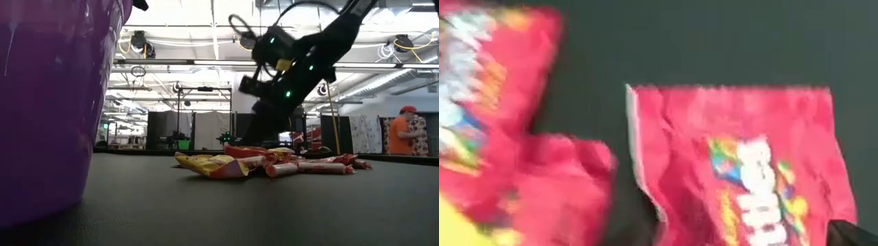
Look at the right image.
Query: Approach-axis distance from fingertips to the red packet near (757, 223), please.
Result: The red packet near (757, 223): 1.9 centimetres.
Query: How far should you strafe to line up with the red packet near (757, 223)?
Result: Should be 0.6 centimetres to the right.
